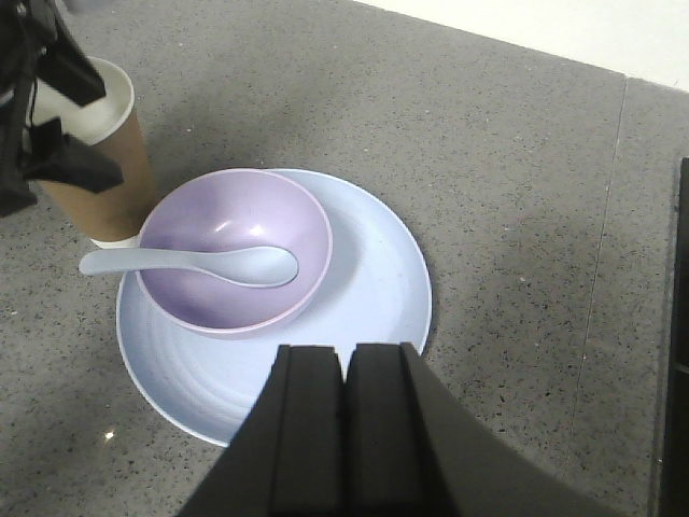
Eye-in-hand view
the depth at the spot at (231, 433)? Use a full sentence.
The estimated depth of the spot at (231, 433) from the camera is 33.2 centimetres.
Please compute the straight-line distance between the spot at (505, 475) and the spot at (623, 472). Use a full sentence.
The Euclidean distance from the spot at (505, 475) to the spot at (623, 472) measures 34.2 centimetres.
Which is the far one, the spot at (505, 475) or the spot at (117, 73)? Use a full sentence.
Looking at the spot at (505, 475) and the spot at (117, 73), the one further back is the spot at (117, 73).
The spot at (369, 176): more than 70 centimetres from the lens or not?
no
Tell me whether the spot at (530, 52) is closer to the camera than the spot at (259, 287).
no
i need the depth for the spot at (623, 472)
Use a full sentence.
Looking through the camera, the spot at (623, 472) is about 35.0 centimetres away.
